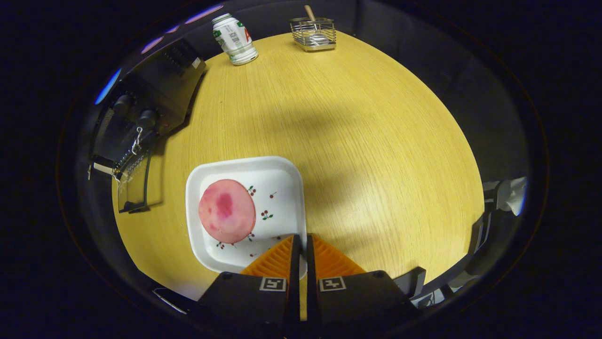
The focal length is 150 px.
farther from camera: the white square plate @ <277, 181> or point <292, 247>? Tell me briefly.
Looks like the white square plate @ <277, 181>.
farther from camera: the round wooden table @ <376, 141> or point <215, 125>? Tell me briefly.
Point <215, 125> is further.
Depth to point <233, 190>, please. Tell me briefly.
Its depth is about 6.5 inches.
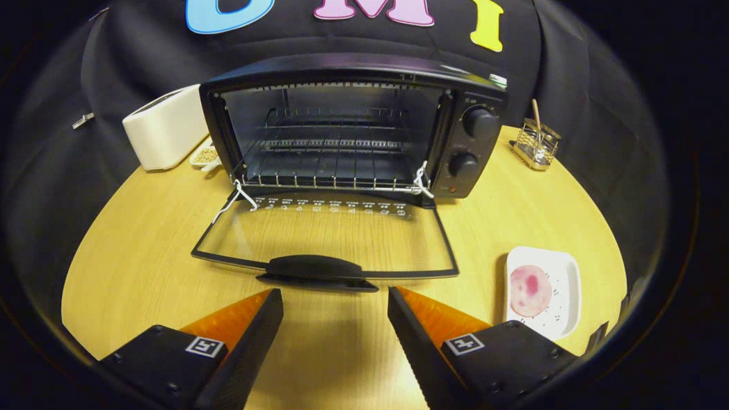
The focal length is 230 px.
farther from camera: point <247, 346> or the dark door handle @ <311, 269>? Tell me briefly.
Looks like the dark door handle @ <311, 269>.
farther from camera: point <452, 276> or the white box-shaped appliance @ <165, 127>? Tell me briefly.
The white box-shaped appliance @ <165, 127> is further.
Depth to point <298, 46>, please. Tell me briefly.
Its depth is about 18.3 inches.
